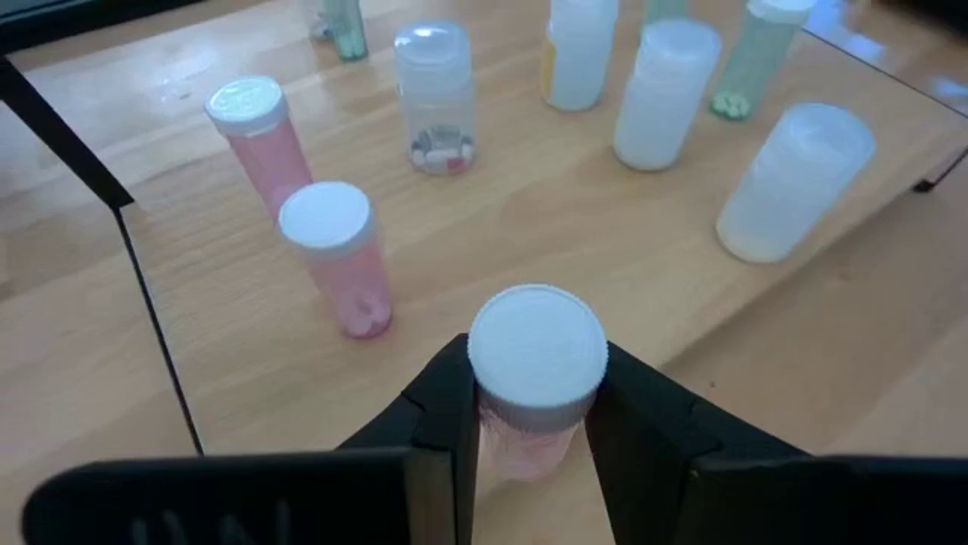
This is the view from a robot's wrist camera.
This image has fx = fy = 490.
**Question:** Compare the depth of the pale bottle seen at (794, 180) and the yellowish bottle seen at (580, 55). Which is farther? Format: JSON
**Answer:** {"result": "yellowish bottle"}

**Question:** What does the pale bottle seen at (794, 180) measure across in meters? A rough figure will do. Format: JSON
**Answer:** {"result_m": 0.03}

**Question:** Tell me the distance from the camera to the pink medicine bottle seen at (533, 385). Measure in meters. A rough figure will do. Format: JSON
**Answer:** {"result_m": 0.09}

